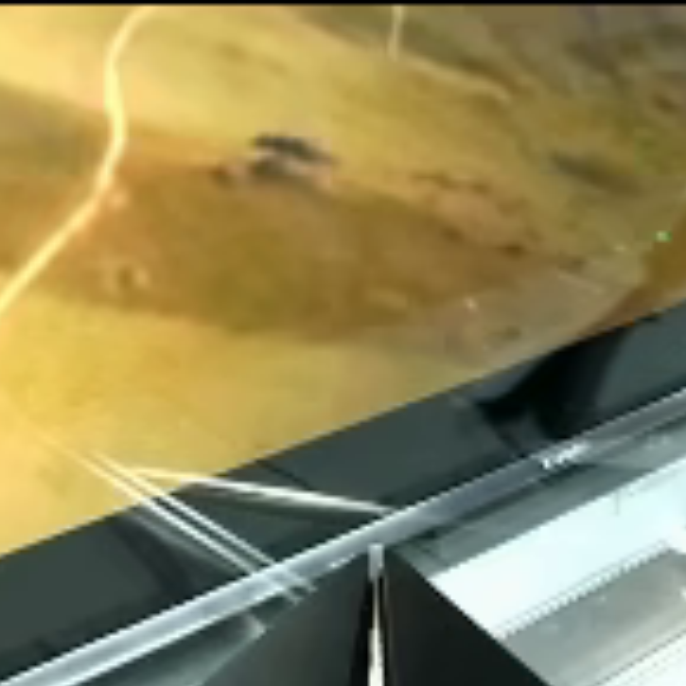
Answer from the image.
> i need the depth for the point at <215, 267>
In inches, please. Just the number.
16
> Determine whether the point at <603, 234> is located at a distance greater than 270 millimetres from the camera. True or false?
true
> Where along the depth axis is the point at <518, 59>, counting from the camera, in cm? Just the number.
46
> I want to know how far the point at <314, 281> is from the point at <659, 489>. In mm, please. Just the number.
208
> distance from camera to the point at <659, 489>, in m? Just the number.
0.52
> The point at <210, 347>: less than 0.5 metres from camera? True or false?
true
